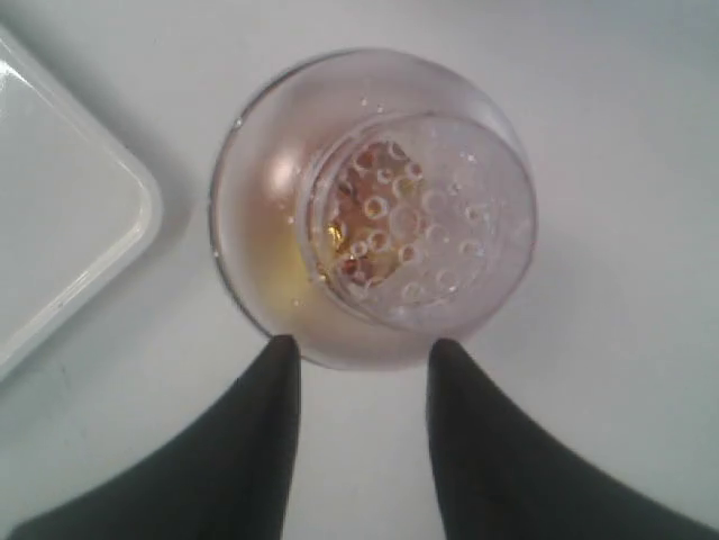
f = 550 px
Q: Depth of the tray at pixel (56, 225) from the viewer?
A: 11.2 inches
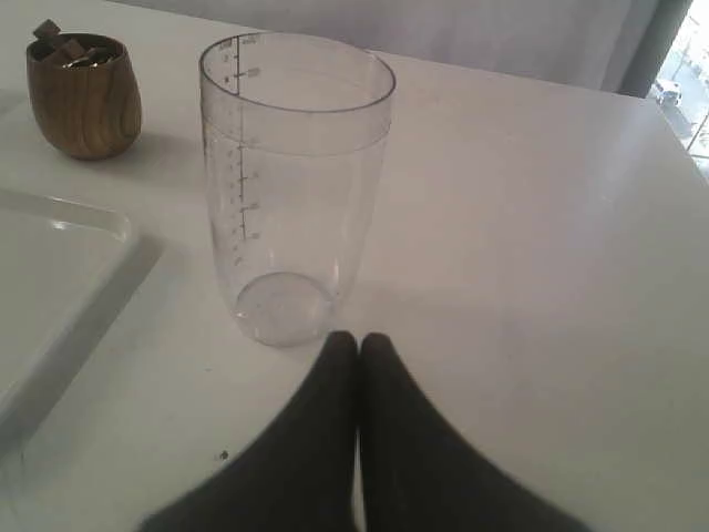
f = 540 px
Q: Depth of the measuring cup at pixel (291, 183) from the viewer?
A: 9.1 inches
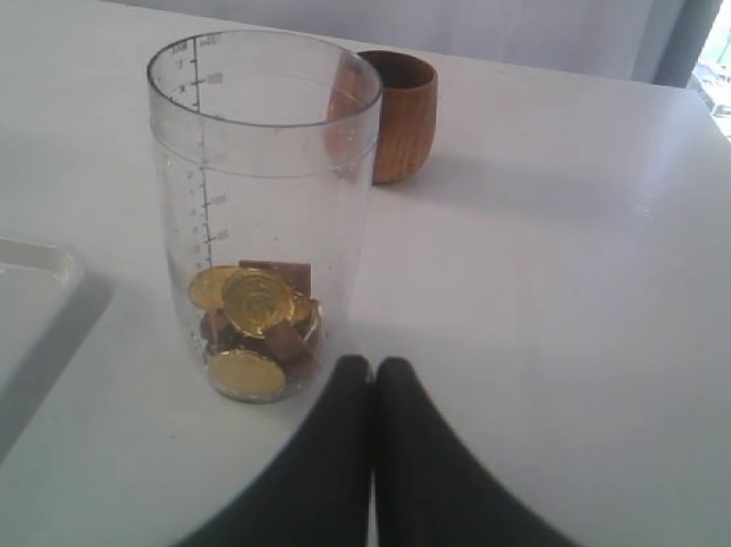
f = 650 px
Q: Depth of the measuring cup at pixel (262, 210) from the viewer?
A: 9.2 inches
